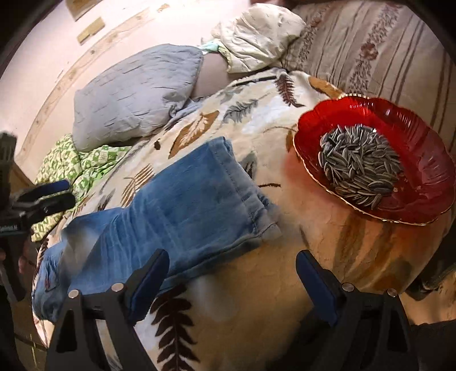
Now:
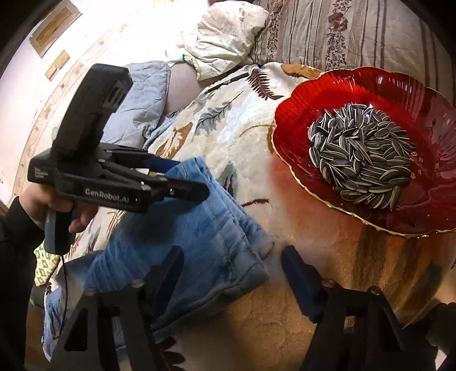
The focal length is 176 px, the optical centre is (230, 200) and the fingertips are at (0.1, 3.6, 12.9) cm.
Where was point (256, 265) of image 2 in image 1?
[274, 224]
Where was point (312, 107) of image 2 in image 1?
[328, 121]
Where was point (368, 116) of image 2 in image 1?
[371, 138]
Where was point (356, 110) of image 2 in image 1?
[363, 131]
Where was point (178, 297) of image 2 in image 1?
[200, 246]
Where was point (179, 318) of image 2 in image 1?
[201, 263]
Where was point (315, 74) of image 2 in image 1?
[336, 95]
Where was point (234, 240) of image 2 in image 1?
[257, 207]
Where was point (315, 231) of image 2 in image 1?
[313, 212]
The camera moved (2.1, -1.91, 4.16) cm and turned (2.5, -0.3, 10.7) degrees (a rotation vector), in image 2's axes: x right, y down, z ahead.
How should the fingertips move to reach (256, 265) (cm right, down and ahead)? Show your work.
Same point in image 1: (274, 224)
Lens distortion: too large to triangulate
Depth by eye ≈ 11.3 cm
Right of the camera ≈ 1.8 cm
Down from the camera ≈ 4.4 cm
Offset = (right, down, depth) − fingertips = (1.8, 4.4, 11.3) − (0.1, 3.6, 12.9) = (1.7, 0.8, -1.6) cm
Between the fingers? yes
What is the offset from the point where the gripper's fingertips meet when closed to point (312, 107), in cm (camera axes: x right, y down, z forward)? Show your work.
Same point in image 1: (328, 121)
Lens distortion: too large to triangulate
Depth by eye ≈ 16.0 cm
Right of the camera ≈ 9.1 cm
Down from the camera ≈ -10.4 cm
Offset = (right, down, depth) − fingertips = (9.1, -10.4, 16.0) − (0.1, 3.6, 12.9) = (9.0, -14.0, 3.1) cm
Between the fingers? no
